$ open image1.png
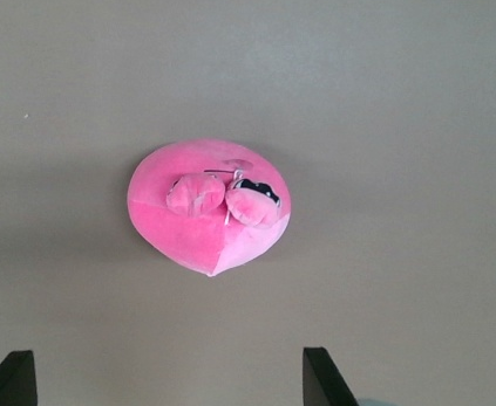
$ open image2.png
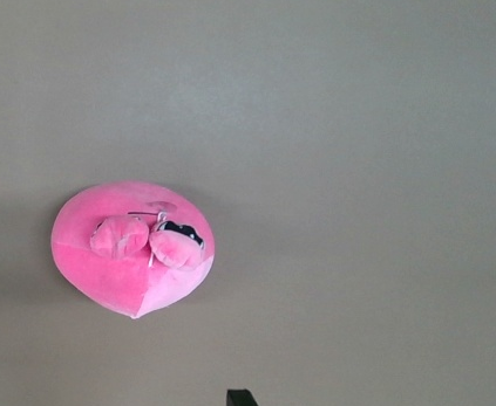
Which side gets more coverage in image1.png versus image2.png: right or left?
Left

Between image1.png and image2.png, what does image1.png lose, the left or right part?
Right

